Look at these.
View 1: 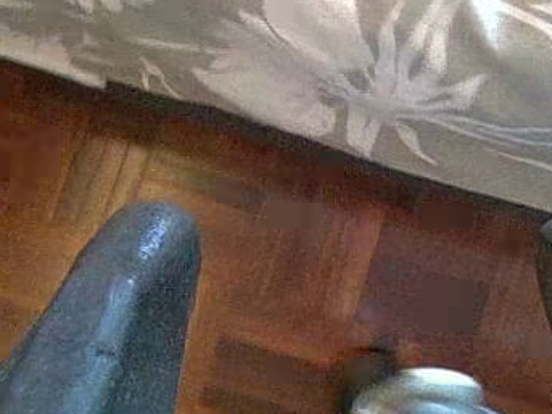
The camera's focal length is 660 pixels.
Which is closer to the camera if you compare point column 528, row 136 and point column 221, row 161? Point column 528, row 136
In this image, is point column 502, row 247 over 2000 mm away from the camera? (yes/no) No
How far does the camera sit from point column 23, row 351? 66 mm
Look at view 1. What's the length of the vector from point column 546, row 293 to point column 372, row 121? 310 mm
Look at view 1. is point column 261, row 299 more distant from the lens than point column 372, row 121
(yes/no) Yes
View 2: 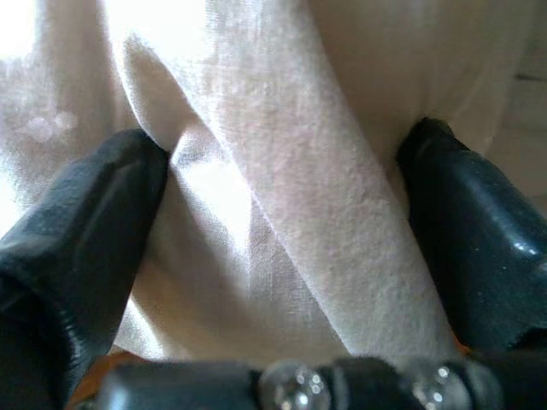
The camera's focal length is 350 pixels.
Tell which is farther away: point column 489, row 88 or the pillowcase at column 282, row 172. Point column 489, row 88
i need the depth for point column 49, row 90 79 mm
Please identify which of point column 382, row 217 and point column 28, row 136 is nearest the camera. Point column 382, row 217
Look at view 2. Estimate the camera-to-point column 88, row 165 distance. 66 mm
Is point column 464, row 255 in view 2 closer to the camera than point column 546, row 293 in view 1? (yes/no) Yes
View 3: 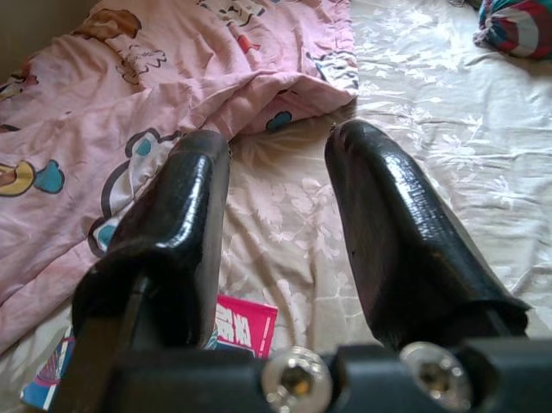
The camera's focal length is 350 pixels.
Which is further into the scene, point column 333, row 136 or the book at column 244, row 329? The book at column 244, row 329
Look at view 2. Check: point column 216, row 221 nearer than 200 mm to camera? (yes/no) Yes
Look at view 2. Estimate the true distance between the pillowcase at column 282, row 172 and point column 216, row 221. 29 mm
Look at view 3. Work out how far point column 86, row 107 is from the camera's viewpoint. 577 mm
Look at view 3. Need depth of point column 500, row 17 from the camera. 807 mm
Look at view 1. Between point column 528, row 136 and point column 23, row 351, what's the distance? 338 mm
